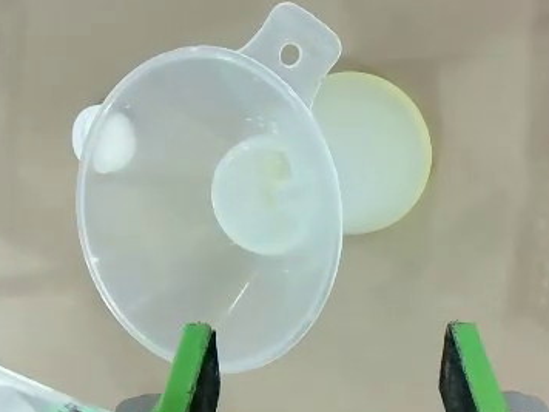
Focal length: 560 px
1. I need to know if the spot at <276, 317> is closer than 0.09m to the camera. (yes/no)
No
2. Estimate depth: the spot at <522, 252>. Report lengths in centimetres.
Approx. 34.3cm
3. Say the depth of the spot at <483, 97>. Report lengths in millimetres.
Approx. 333mm
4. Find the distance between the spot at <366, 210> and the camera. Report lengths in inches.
Approx. 13.8in
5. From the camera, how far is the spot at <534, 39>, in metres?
Approx. 0.314m
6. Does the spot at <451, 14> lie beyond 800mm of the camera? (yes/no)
No
